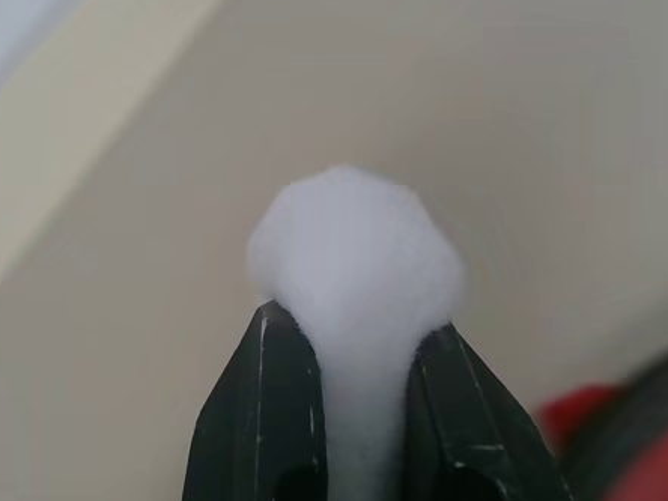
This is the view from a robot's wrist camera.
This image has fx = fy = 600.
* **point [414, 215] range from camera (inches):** 3.4
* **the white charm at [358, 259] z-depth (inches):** 3.1
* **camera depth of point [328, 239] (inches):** 3.2
